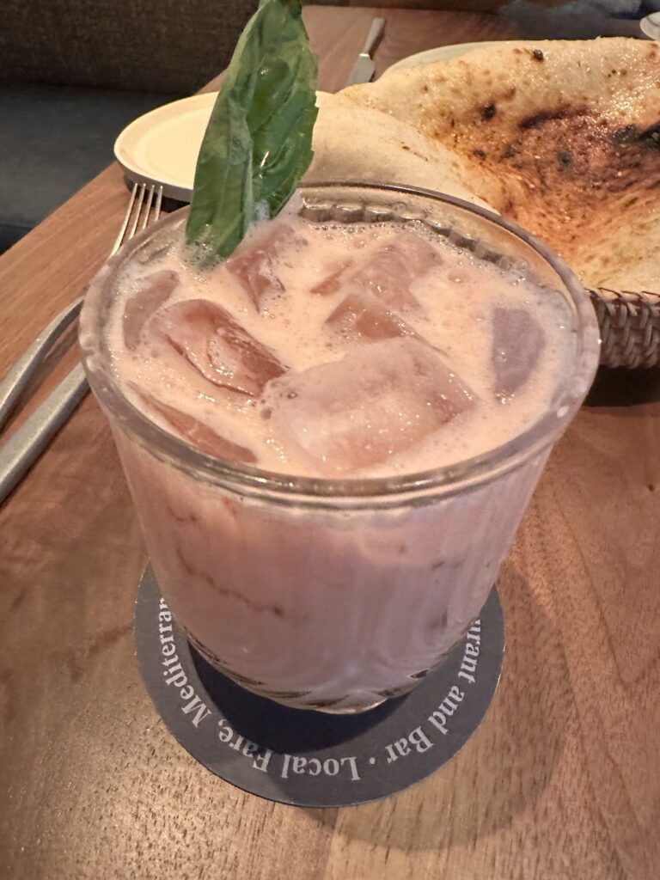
how far apart the iced drink located at (334, 429) and the black coaster located at (309, 736)
Answer:
approximately 0.087 m
Camera-to-black coaster range?
Answer:
approximately 0.288 m
